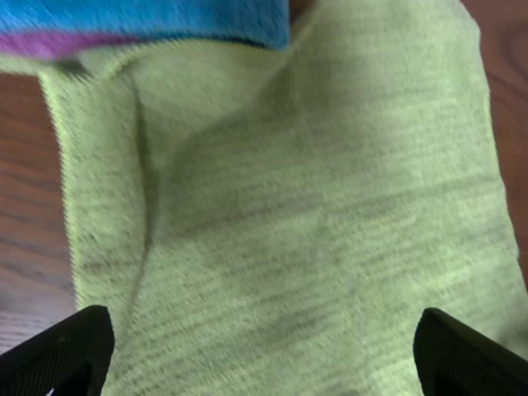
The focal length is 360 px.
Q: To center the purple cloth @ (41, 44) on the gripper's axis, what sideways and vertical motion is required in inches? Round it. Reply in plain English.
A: In its own frame, the gripper should go toward the purple cloth @ (41, 44) by 4 inches left and 3 inches up.
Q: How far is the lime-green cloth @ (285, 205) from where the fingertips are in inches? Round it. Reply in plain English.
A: The straight-line distance between the gripper tips and the lime-green cloth @ (285, 205) is 5 inches.
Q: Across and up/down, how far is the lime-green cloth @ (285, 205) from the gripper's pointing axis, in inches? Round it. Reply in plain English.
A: The alignment correction needed for the lime-green cloth @ (285, 205) in the end effector's frame is 1 inch right and 1 inch down.
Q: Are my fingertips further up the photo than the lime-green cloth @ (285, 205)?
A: No.
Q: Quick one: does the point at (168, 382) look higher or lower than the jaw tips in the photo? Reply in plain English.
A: The point at (168, 382) is lower in the photo.
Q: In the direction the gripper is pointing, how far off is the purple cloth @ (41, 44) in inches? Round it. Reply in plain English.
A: The along-axis distance from the fingertips to the purple cloth @ (41, 44) works out to 4 inches.
